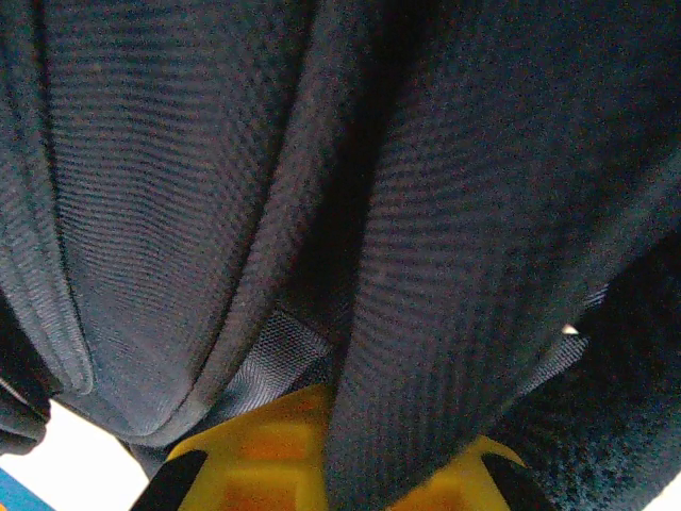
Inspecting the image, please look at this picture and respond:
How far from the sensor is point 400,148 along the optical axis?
49 mm

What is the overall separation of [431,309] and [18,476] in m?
0.828

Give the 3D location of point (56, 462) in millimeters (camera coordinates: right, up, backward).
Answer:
(-443, -325, -651)

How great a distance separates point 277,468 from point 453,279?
38 millimetres

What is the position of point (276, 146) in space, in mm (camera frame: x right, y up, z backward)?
(-8, 14, -54)

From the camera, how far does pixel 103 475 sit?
0.663 meters

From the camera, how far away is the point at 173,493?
0.054m

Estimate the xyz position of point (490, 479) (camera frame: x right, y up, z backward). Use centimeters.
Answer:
(2.1, -3.1, -5.7)

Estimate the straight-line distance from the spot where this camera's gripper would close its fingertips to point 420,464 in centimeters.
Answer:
4.3

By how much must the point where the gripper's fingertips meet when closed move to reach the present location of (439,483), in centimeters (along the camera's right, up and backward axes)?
(1.3, 0.2, 3.6)

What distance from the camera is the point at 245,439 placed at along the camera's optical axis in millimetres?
68

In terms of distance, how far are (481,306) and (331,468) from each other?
32 mm

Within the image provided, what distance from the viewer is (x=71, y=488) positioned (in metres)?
0.640

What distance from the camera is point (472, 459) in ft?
0.201

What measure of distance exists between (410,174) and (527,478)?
45mm

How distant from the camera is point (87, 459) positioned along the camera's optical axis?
0.667m

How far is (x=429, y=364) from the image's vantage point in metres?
0.048

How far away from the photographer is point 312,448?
0.213 feet
